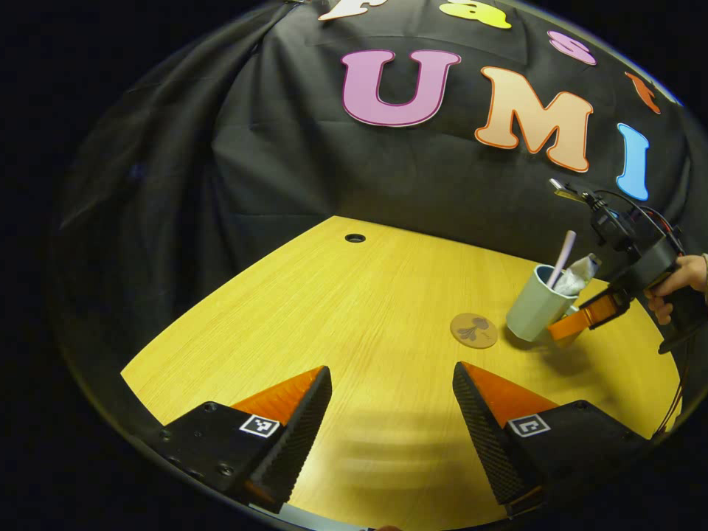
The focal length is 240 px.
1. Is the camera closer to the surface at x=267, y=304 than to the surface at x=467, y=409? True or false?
false
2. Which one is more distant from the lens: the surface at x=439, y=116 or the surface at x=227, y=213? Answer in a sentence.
The surface at x=227, y=213 is the more distant one.
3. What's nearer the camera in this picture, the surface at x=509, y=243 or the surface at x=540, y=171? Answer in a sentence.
The surface at x=540, y=171 is closer.
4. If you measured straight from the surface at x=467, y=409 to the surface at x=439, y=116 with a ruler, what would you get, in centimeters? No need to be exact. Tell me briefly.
64 cm
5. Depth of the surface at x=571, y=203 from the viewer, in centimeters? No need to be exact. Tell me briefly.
About 42 cm from the camera.
